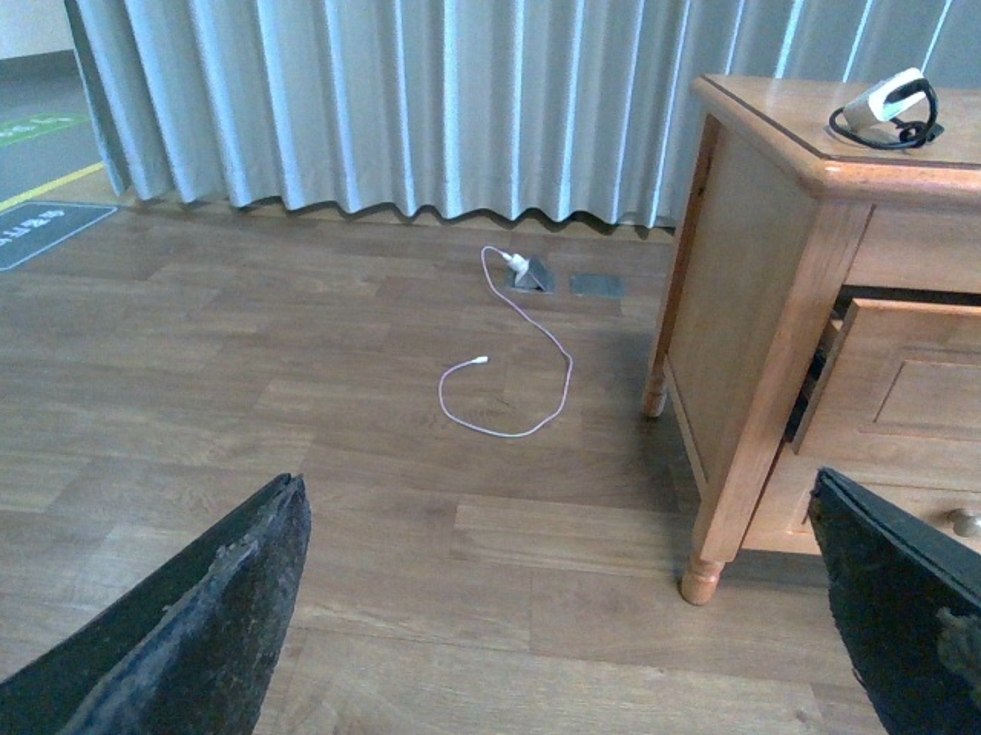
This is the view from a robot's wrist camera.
Input: How far back from the lens is the wooden nightstand? Round it.
Output: ~45 cm.
Input: Determine the left-right offset of the wooden nightstand from the fingertips. Round it.
Output: Right 22 cm.
